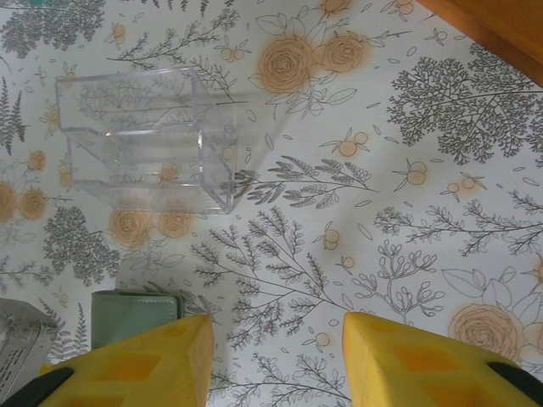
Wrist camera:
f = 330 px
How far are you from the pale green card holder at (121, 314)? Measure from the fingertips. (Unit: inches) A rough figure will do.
8 inches
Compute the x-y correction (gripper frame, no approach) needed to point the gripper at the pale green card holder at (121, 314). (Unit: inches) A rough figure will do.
left 4 inches, then down 4 inches
